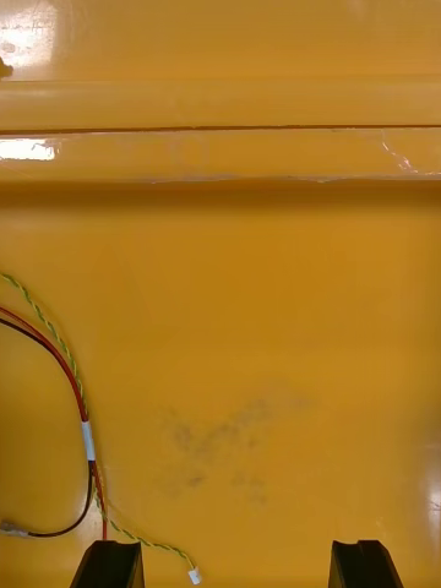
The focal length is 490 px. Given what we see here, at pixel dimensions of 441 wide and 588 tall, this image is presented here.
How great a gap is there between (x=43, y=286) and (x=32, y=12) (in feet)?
0.397

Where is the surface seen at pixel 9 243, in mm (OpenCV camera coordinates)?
(-103, -25, 242)

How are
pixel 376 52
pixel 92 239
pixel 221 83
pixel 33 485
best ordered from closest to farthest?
pixel 221 83, pixel 376 52, pixel 92 239, pixel 33 485

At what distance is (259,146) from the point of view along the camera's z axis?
16.0cm

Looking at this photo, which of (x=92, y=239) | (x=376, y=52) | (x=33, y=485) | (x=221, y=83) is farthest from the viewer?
(x=33, y=485)

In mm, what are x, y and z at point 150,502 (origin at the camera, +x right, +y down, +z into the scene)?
(-40, 119, 271)

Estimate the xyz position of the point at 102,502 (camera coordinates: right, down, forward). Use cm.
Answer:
(-6.8, 12.0, 27.3)

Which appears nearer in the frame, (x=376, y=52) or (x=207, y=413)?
(x=376, y=52)

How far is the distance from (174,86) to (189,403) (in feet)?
0.516

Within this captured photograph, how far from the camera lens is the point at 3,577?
0.290 m

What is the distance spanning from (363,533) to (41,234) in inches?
9.39

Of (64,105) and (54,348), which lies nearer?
(64,105)

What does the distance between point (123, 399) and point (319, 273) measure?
0.400ft

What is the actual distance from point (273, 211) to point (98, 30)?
10.9cm

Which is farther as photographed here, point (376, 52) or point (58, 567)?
point (58, 567)

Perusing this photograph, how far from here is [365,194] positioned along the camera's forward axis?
223 millimetres

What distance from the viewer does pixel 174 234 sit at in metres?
0.234

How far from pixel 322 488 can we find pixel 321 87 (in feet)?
0.670

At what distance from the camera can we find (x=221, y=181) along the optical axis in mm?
169

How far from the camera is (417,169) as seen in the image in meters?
0.158

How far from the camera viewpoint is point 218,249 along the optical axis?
0.768ft

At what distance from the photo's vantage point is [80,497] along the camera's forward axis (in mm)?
273

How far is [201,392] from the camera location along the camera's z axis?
0.252m
